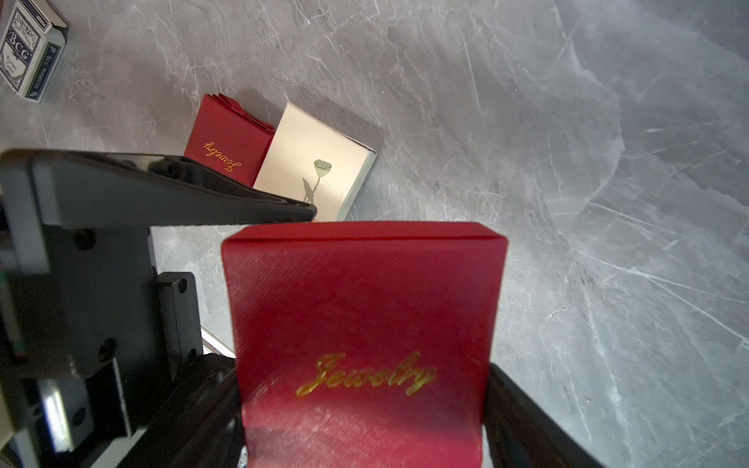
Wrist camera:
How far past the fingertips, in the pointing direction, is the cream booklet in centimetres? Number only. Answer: 16.8
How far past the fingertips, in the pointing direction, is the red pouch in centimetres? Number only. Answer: 19.6
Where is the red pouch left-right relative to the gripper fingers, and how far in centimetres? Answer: left by 13.3
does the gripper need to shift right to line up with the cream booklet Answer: No
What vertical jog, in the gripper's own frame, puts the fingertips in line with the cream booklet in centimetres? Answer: up by 3.3
